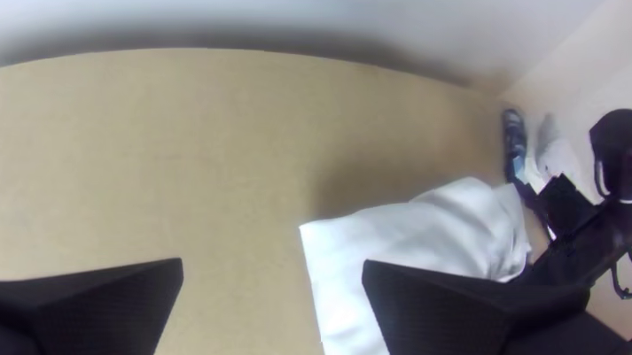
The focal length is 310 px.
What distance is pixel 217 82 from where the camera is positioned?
0.302m

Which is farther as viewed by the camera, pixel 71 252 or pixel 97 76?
pixel 97 76

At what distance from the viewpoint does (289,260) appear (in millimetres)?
255

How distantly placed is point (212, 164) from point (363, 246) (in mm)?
148

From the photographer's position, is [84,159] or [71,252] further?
[84,159]

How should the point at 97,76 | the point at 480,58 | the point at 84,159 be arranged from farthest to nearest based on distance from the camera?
the point at 480,58 > the point at 97,76 > the point at 84,159

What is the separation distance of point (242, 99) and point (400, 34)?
477mm

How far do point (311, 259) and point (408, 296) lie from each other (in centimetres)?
15.6

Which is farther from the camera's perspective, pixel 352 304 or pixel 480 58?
pixel 480 58

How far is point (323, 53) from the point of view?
2.049 ft

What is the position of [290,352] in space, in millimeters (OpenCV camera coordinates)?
(-17, 143, 220)

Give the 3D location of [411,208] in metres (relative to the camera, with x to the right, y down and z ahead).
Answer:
(0.089, 0.028, 0.271)

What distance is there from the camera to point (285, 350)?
0.219 metres

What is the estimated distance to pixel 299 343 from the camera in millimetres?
227

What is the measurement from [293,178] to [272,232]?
0.193ft

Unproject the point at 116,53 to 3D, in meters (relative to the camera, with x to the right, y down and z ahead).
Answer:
(-0.213, -0.141, 0.264)

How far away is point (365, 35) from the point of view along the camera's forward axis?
599mm

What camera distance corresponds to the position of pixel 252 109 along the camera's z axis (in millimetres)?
305

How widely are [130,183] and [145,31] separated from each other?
1.167 feet

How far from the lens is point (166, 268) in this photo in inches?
3.40

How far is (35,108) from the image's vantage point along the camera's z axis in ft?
0.652

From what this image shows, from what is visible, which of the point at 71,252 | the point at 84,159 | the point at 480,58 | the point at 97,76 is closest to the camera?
the point at 71,252

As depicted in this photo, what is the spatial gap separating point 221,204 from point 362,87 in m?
0.256
